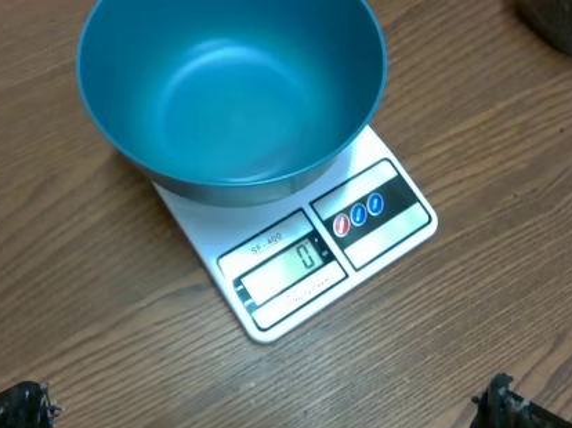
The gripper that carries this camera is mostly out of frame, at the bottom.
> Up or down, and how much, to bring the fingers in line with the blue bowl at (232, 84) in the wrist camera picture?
Up: 3.8 cm
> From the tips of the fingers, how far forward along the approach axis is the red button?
20.6 cm
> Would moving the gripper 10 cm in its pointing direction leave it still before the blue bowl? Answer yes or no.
Yes
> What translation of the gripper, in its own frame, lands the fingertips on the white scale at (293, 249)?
Right: 1.6 cm; down: 5.6 cm; forward: 19.1 cm
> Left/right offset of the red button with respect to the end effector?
Right: 4.9 cm
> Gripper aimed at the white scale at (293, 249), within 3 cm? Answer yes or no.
No
